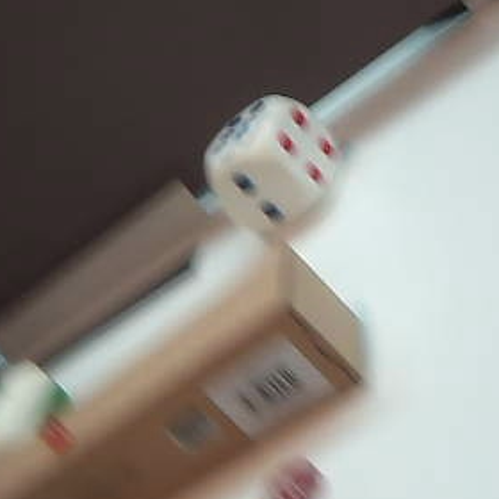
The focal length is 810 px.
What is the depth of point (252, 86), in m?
0.79
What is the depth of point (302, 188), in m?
0.64
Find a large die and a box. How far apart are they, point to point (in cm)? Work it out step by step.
Large die: at (271, 161), depth ≈ 62.6 cm
Box: at (268, 359), depth ≈ 43.0 cm
Gap in the image plane ≈ 13.2 cm
Depth gap = 62.6 - 43.0 = 19.6 cm
Distance = √(gap in the image plane² + depth gap²) = √(13.2² + 19.6²) = 23.6 cm
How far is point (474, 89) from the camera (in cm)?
59.9
